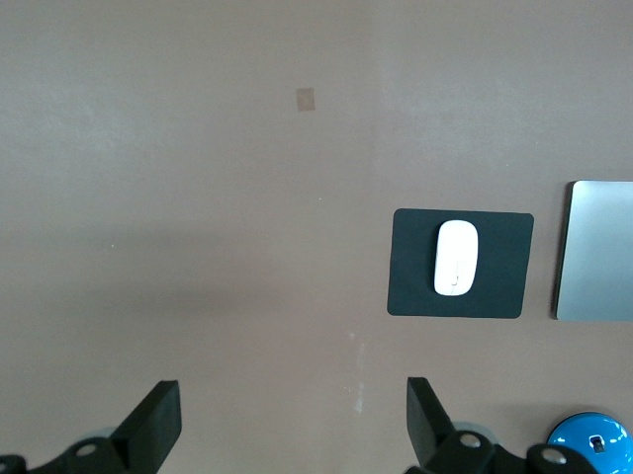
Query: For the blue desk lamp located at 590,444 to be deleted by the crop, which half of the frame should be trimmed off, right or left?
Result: right
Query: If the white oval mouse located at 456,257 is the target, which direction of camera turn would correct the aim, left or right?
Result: right
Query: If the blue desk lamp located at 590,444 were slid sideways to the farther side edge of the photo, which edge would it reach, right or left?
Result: left
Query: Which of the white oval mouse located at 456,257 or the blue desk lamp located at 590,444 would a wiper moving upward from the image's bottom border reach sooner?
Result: the blue desk lamp
